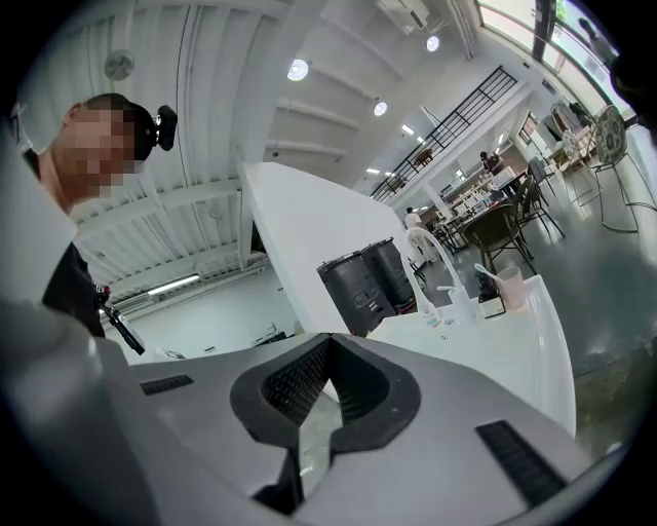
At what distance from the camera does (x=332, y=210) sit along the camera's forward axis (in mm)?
2802

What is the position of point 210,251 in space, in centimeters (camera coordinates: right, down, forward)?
(-253.1, -14.5, 283.5)

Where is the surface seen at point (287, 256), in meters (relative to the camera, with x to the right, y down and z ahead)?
(-0.337, -0.014, 1.212)

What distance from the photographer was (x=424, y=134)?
13.553 ft

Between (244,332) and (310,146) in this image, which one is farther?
(310,146)

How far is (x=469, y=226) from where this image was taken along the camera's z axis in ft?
3.385

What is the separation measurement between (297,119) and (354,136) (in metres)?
2.609

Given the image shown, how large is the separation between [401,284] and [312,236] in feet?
4.657

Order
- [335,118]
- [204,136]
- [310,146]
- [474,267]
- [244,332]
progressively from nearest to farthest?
1. [204,136]
2. [474,267]
3. [244,332]
4. [335,118]
5. [310,146]

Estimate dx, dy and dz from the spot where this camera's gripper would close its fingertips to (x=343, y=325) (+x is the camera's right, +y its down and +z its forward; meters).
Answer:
(0.113, 0.490, 1.091)

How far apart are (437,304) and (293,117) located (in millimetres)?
5775

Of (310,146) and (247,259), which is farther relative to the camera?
(310,146)

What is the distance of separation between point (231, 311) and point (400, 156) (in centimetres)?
786.2

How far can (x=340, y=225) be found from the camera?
269.1 centimetres

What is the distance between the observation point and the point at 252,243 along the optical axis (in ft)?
10.960

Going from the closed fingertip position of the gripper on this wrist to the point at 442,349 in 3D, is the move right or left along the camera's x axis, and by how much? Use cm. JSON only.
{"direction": "right", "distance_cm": 39.9}

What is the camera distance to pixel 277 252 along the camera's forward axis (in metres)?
1.191

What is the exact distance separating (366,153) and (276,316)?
665.2 centimetres

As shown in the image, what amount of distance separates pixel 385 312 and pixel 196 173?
270.8cm

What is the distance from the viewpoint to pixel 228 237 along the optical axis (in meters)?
2.850

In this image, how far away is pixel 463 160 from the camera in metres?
3.678

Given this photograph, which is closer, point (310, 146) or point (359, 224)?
point (359, 224)

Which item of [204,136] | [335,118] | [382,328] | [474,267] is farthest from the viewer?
[335,118]

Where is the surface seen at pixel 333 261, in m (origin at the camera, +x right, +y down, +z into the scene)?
(0.029, 0.035, 1.608)

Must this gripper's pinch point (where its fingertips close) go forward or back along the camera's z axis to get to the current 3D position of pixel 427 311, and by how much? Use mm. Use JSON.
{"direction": "forward", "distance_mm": 395}

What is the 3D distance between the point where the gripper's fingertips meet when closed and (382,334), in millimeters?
707

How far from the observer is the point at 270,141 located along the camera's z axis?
4066 mm
